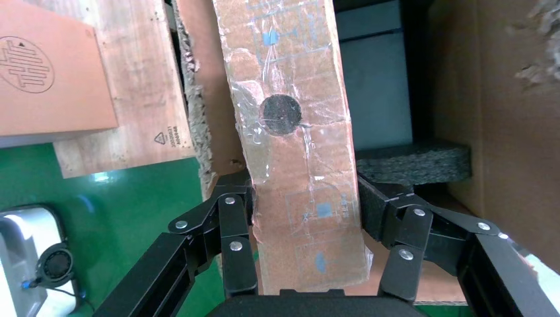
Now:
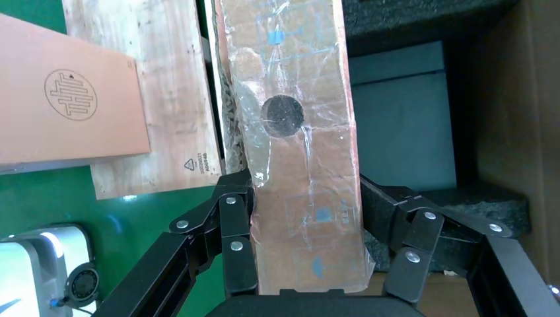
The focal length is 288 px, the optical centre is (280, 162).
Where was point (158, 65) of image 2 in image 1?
[120, 35]
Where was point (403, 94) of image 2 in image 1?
[363, 55]
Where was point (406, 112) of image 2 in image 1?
[366, 72]
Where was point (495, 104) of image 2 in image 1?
[446, 62]
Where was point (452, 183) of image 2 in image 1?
[408, 140]
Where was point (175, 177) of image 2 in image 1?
[146, 152]
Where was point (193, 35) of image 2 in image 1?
[156, 2]
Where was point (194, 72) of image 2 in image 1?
[159, 42]
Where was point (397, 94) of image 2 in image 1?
[358, 54]
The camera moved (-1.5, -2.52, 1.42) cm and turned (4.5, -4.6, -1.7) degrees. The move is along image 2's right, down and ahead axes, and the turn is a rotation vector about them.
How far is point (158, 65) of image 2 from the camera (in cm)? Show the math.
Match in image 1: (120, 35)
Lens distortion: small
Corrected for the turn = (120, 35) rotated by (-4.5, 4.6, 1.7) degrees = (156, 61)
Parallax in y = 61 - 65 = -4 px, too small to triangulate
Depth by eye ~ 110.6 cm
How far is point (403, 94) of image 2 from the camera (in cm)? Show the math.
Match in image 1: (363, 55)
Lens distortion: small
Corrected for the turn = (363, 55) rotated by (-4.5, 4.6, 1.7) degrees = (389, 80)
Parallax in x = 389 - 403 = -14 px
Pixels from centre = 389 - 280 = 109 px
Depth = (focal length * move right - pixels from centre * move ahead) / parallax = (288 * (-1.5) - 109 * 1.42) / (-14) = (-432 - 154.78) / (-14) = -586.78 / (-14) = 41.9 cm
